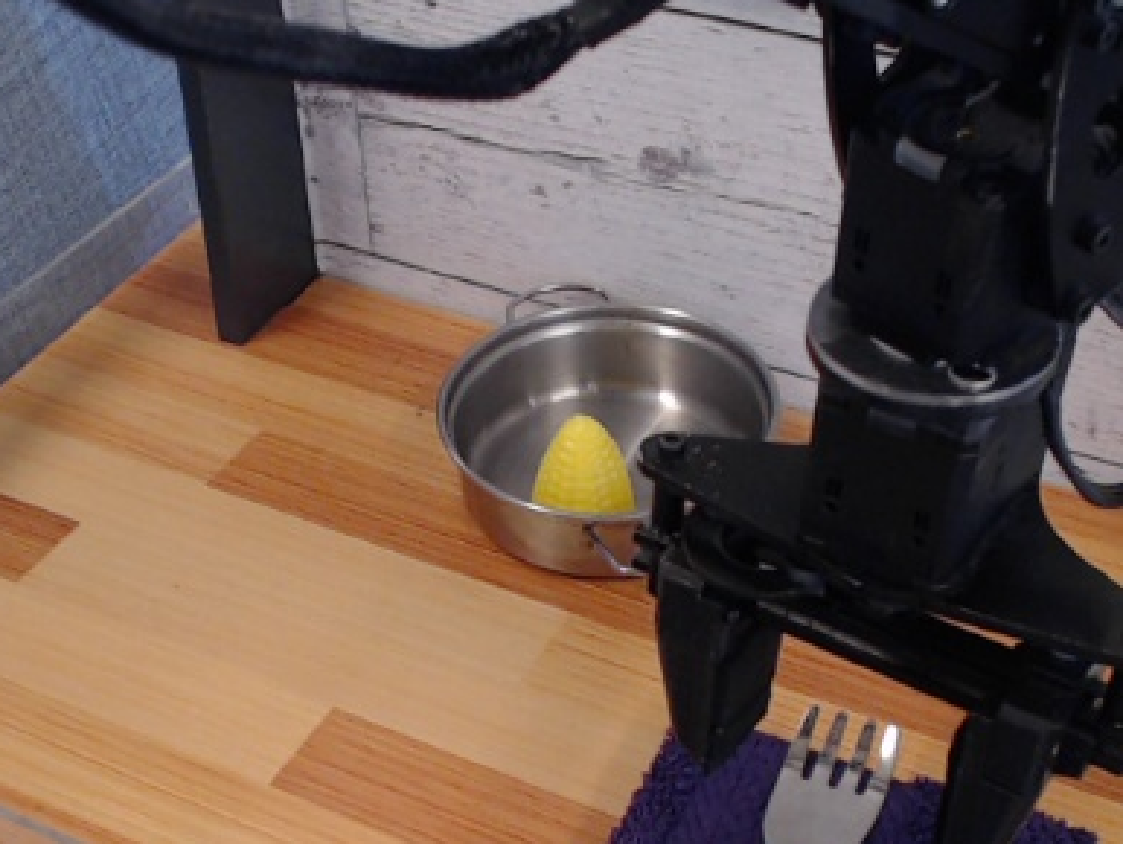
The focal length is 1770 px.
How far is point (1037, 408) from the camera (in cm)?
30.5
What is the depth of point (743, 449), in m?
0.332
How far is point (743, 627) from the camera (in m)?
0.342
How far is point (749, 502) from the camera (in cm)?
32.1
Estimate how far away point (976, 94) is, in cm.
26.6
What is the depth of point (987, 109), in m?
0.263
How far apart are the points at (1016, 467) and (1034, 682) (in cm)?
3.8
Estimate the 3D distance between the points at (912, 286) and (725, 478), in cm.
6.7
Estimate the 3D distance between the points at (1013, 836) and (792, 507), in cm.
7.3
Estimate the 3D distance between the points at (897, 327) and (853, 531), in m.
0.042
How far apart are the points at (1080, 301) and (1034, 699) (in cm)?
7.3
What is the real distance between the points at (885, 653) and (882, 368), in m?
0.069
